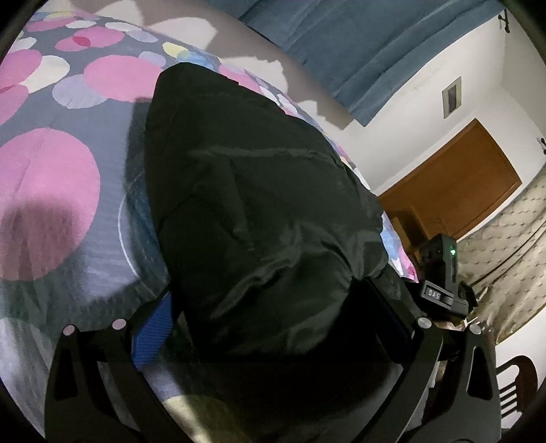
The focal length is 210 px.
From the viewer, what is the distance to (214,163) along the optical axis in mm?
110

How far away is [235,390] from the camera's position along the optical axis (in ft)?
0.23

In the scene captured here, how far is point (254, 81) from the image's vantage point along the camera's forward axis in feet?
1.70

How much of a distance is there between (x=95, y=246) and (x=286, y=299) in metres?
0.12

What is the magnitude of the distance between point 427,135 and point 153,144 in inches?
86.22

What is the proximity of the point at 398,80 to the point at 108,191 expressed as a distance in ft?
3.95

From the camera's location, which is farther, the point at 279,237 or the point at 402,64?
the point at 402,64

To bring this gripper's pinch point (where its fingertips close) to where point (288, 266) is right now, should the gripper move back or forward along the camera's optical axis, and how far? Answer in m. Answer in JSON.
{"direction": "back", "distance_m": 0.036}

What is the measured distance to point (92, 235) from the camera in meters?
0.10

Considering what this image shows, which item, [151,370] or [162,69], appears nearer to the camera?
[151,370]

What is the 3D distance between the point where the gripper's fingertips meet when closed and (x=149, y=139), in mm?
137

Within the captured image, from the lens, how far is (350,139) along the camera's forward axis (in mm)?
1240

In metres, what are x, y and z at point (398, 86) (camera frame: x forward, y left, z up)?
(0.787, -0.656, 0.703)

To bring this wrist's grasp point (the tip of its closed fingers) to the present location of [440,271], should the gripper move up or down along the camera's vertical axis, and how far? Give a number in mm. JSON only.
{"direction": "down", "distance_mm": 25}

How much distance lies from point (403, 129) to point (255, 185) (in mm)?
1727

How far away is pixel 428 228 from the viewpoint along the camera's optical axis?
5.667 ft

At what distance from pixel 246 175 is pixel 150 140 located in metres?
0.09

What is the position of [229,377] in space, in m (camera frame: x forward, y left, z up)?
(0.074, 0.019, -0.070)

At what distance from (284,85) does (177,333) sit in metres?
0.93

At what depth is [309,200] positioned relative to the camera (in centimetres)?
11.9

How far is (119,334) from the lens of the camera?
0.05 meters

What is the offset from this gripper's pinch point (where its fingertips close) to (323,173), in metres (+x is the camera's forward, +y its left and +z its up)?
(0.012, -0.036, 0.068)

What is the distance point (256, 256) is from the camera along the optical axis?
0.09m

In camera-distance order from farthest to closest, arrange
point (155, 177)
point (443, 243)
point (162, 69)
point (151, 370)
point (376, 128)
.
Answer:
point (376, 128) → point (162, 69) → point (443, 243) → point (155, 177) → point (151, 370)

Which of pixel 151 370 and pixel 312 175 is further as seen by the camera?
pixel 312 175

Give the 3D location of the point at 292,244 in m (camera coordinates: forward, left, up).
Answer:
(0.098, -0.009, -0.011)

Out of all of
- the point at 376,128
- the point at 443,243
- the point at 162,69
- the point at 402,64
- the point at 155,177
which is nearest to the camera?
the point at 155,177
